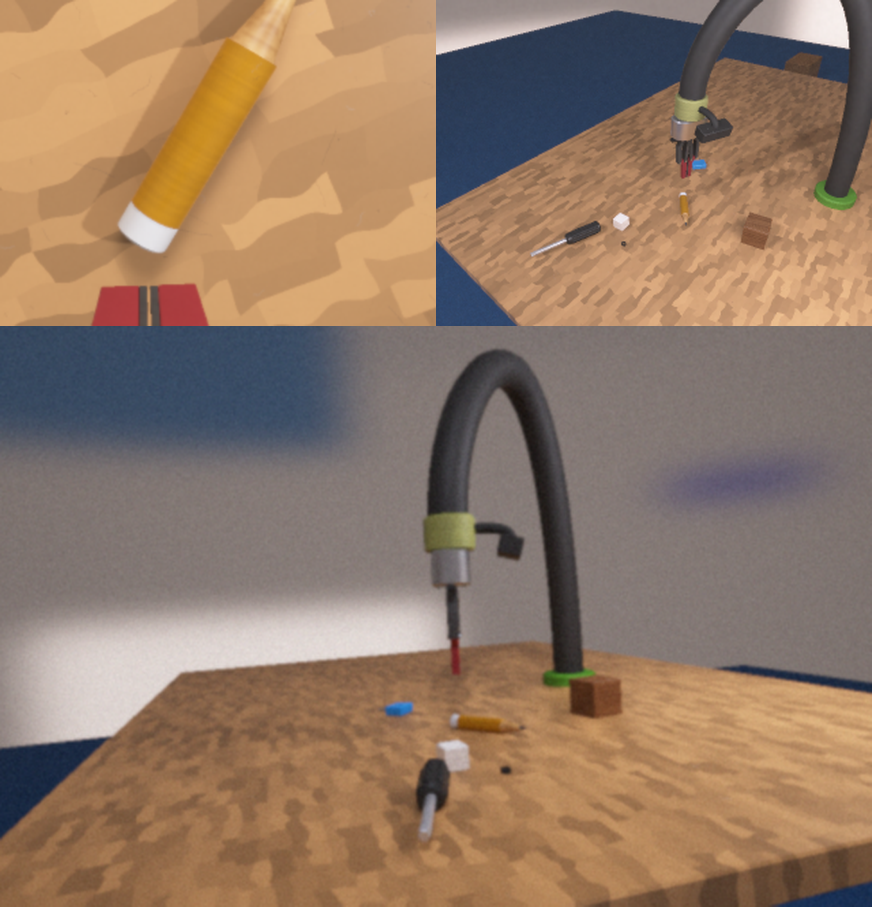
How far is the point at (131, 248) to the marker at (210, 121)? Use centimetres.
5.8 cm
What's the as-the-crow-flies distance from the point at (12, 85) to the point at (32, 262)? Use centimetres.
6.3 cm
What is the true 3D distance from the point at (194, 54) to the point at (316, 213)? Use centimetres.
7.1 cm
Estimate depth: the point at (131, 248). Use centimetres.
22.4 cm
Camera-to-marker at (210, 121) range? Use centimetres.
19.8 cm
